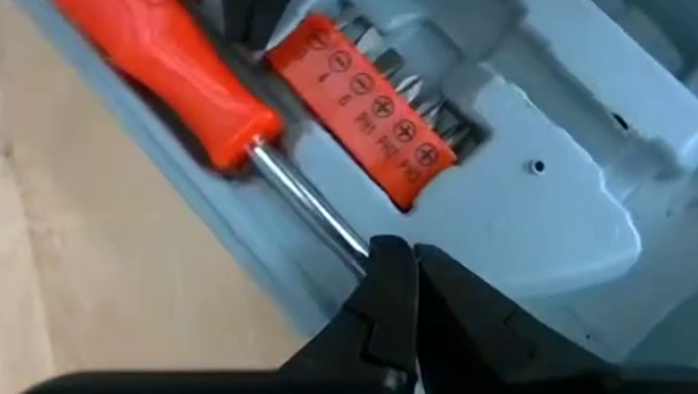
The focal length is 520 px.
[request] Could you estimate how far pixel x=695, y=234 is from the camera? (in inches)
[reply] 4.8 in
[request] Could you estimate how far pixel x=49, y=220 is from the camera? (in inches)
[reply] 5.7 in
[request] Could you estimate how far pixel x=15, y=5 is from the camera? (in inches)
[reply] 6.0 in
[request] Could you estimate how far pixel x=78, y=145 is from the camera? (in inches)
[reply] 5.7 in
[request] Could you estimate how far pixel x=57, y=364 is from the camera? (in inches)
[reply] 5.5 in
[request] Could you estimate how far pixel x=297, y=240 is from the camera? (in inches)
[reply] 4.8 in
